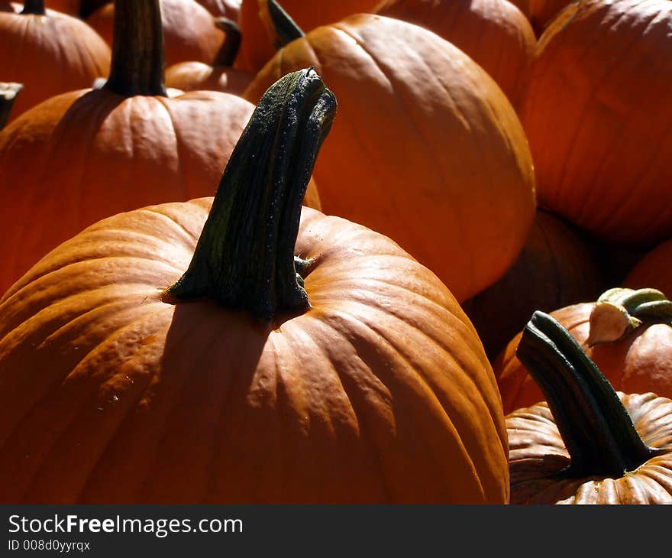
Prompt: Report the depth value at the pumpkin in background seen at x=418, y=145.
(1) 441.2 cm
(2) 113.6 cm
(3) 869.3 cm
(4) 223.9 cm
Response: (2)

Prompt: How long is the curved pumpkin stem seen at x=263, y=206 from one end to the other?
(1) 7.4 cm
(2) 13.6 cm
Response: (2)

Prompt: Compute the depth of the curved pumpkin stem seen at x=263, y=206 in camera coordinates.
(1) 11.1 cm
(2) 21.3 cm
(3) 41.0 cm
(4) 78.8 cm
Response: (4)

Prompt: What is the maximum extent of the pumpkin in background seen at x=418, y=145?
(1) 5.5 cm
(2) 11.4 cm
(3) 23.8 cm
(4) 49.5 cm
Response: (3)

